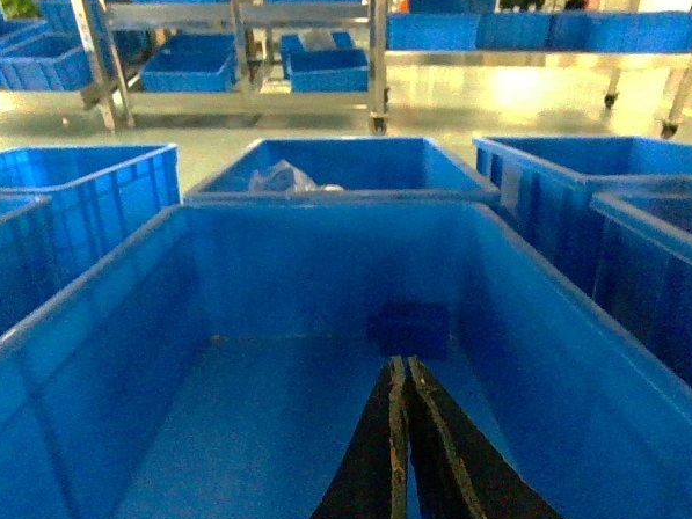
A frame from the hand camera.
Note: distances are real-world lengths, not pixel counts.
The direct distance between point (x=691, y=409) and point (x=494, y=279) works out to 22.8 cm.
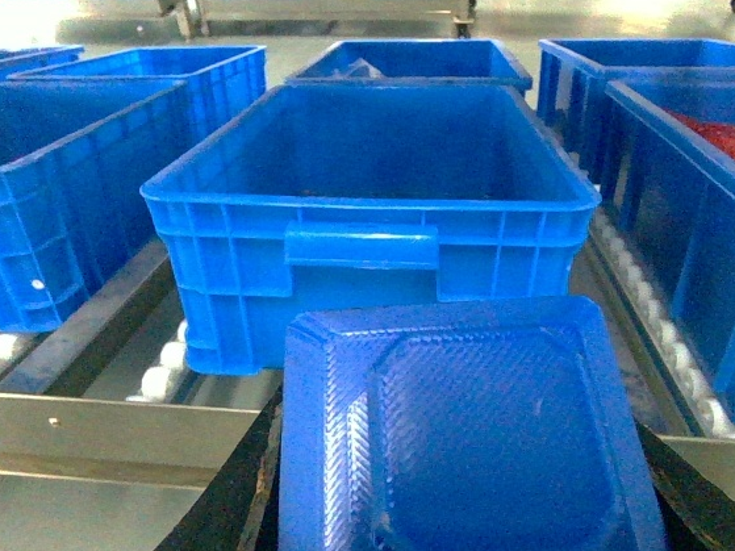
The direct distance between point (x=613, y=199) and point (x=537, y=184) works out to 27.8 cm.
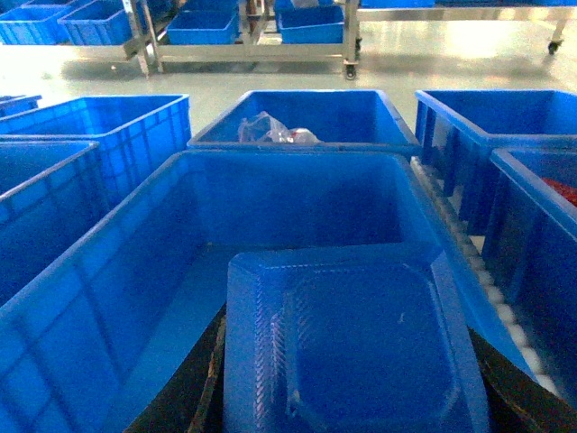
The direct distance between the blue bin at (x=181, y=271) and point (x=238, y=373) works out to 47.4 cm.
